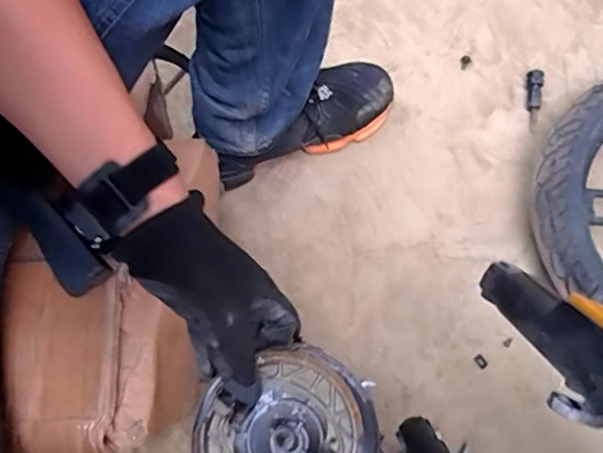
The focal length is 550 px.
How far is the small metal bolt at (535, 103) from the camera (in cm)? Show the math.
Opposite edges: (533, 69), (533, 130)
Physical size ≈ 8.0 cm
Size in the image = 130 − 69 = 61 px
Depth = focal length × physical size ÷ size in the image = 550 × 8.0 ÷ 61 = 72.1 cm
